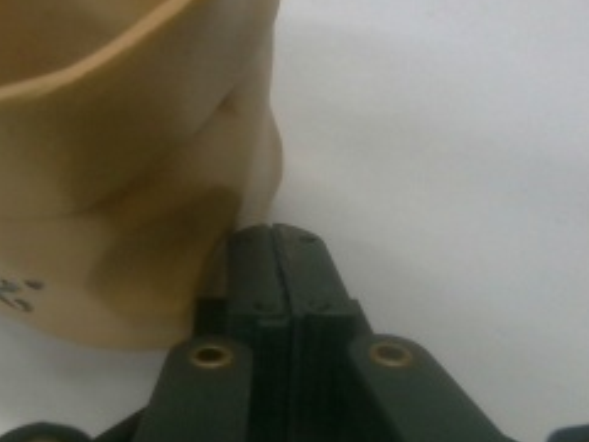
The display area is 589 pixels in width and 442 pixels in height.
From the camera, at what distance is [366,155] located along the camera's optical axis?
0.14m

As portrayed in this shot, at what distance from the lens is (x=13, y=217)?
0.06 m

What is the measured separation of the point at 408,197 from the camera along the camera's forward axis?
0.445 ft

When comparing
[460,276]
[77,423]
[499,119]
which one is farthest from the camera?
[499,119]

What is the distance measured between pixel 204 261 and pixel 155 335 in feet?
0.05

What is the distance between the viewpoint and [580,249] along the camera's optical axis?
0.13 metres

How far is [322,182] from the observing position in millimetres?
137

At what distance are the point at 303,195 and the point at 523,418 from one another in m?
0.07

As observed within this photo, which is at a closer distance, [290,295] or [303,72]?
[290,295]

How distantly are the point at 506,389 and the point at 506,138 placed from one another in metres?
0.07

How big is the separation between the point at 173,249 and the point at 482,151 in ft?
0.31

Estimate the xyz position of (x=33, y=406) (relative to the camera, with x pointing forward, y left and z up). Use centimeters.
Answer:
(10.6, 5.5, -3.9)

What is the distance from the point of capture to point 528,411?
10.9 cm

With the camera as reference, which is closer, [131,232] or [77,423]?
[131,232]

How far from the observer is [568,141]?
0.478 feet

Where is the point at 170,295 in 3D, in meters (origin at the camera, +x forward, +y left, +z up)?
(0.082, 0.020, -0.012)

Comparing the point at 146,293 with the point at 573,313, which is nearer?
the point at 146,293

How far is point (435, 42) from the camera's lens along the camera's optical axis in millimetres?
165

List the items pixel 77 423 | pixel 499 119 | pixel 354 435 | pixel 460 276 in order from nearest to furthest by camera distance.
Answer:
1. pixel 354 435
2. pixel 77 423
3. pixel 460 276
4. pixel 499 119

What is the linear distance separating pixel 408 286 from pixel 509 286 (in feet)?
0.07

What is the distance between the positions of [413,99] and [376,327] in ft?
0.22

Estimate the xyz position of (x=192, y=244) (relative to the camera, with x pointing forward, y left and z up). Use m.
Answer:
(0.080, 0.016, -0.004)

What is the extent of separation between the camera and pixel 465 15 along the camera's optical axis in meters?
0.17
